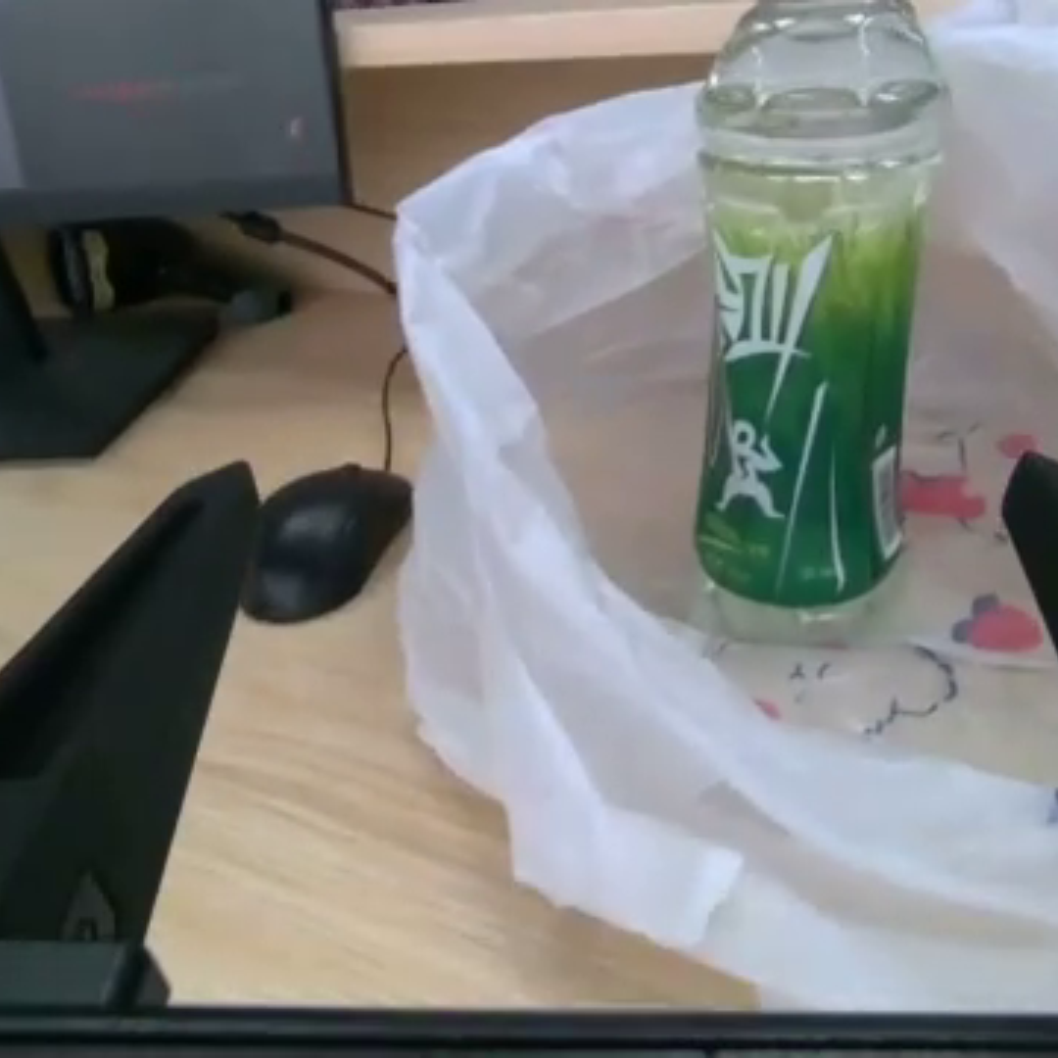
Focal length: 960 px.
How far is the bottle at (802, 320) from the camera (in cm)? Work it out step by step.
Physical size ≈ 5.9 cm
Edge pixels: (712, 319), (912, 322)
Apparent size = √((912 − 712)² + (322 − 319)²) = 200 px
Distance from the camera = focal length × physical size ÷ apparent size = 960 × 5.9 ÷ 200 = 28.3 cm
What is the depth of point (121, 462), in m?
0.502
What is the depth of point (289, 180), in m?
0.489
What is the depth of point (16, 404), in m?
0.550
